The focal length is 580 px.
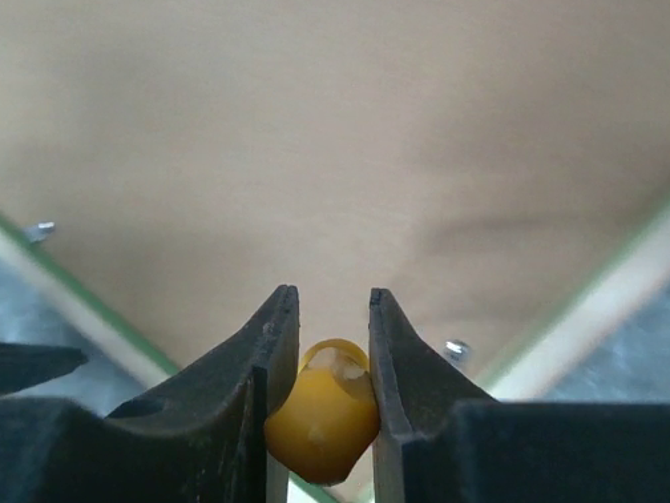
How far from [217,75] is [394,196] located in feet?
0.263

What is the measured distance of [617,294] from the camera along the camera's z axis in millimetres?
193

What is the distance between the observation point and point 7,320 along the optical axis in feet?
1.076

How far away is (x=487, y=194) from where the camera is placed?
0.637 ft

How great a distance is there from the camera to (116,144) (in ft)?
0.795

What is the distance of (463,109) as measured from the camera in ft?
0.613

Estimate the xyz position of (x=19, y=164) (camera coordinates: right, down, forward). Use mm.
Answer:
(-144, -40, 267)

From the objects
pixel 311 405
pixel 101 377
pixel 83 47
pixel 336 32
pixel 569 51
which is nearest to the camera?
pixel 311 405

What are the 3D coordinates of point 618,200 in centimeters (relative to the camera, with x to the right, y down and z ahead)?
(9.1, -1.6, 18.1)

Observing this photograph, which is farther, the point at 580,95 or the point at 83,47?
the point at 83,47

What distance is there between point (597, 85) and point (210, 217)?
151 millimetres

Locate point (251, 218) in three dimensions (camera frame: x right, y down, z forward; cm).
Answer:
(-3.3, -1.3, 23.0)

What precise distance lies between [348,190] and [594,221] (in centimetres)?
8.5

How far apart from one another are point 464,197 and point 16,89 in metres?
0.199

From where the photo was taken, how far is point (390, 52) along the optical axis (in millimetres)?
189

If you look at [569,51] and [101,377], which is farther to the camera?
[101,377]

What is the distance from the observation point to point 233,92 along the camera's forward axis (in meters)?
0.215

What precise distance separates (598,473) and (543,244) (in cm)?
17.2

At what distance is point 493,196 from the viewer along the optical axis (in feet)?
0.635

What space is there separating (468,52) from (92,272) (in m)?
0.195

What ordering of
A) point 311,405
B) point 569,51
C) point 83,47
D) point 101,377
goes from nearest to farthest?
point 311,405
point 569,51
point 83,47
point 101,377

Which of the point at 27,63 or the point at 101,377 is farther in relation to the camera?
the point at 101,377

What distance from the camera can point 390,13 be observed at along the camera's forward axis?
185mm
